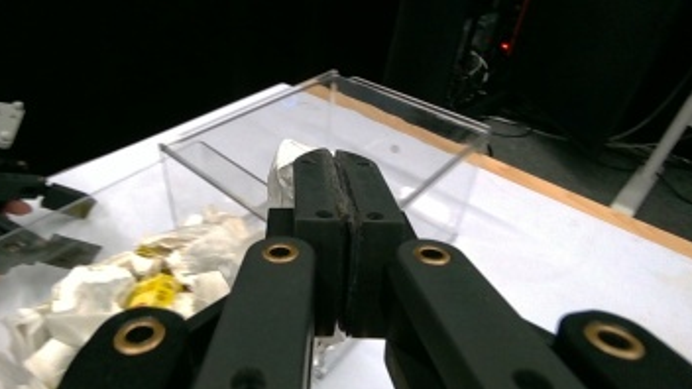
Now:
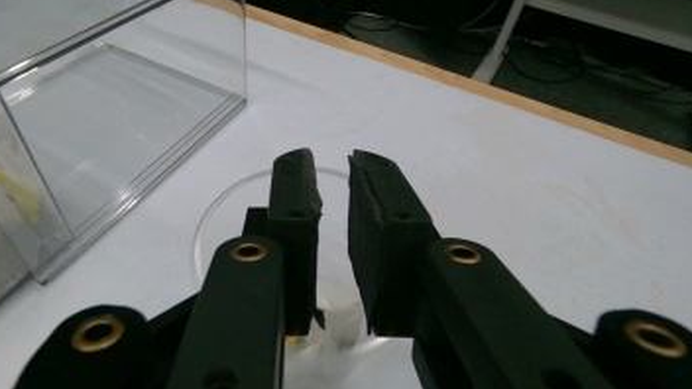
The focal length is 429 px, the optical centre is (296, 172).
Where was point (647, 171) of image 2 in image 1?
out of view
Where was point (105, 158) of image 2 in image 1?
hidden
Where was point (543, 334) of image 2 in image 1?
on the gripper
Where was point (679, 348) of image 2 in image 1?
on the gripper
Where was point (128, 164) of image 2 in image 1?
hidden
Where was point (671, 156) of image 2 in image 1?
out of view
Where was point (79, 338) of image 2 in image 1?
on the gripper
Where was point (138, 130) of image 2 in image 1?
hidden
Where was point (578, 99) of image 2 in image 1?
out of view
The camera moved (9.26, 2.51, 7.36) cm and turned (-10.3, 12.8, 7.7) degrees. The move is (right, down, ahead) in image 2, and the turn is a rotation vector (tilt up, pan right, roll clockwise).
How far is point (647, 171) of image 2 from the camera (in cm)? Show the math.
Same point in image 1: out of view, so can't triangulate
Depth by eye ≈ 31.1 cm
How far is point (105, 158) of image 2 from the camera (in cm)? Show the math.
Same point in image 1: hidden, so can't triangulate
Depth by eye ≈ 21.9 cm
